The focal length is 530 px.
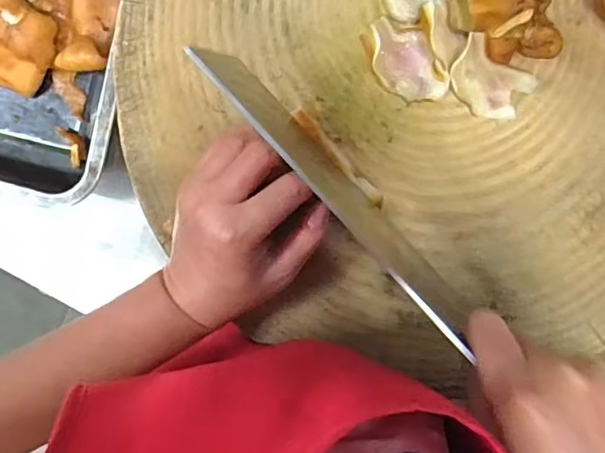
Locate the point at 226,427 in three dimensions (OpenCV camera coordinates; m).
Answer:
(-0.027, 0.069, 0.196)

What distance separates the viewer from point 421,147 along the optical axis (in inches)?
14.80

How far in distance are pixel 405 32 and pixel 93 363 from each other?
0.958 feet

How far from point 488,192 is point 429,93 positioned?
0.271 ft

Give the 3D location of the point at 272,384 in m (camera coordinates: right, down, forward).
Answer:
(-0.012, 0.062, 0.223)

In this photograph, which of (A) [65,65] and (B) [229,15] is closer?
(B) [229,15]

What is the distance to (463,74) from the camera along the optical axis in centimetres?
35.5

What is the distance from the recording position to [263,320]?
39.6cm

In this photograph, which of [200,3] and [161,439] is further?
[200,3]

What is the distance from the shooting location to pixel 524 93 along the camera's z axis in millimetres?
364

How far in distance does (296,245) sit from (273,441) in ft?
0.52

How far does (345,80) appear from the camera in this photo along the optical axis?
14.59 inches

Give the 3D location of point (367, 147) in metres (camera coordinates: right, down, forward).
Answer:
(0.046, -0.059, 0.378)

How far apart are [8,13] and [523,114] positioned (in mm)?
409

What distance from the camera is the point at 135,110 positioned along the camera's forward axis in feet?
1.25

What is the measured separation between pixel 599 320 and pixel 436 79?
206 millimetres

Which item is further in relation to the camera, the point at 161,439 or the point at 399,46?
the point at 399,46

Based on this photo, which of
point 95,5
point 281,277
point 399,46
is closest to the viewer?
point 281,277

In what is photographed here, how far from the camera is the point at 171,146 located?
384 mm

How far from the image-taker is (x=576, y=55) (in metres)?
0.36

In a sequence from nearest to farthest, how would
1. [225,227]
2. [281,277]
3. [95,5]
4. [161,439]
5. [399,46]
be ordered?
[161,439]
[225,227]
[281,277]
[399,46]
[95,5]

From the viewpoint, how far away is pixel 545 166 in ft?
1.23

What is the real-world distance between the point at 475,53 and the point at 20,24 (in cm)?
36.1
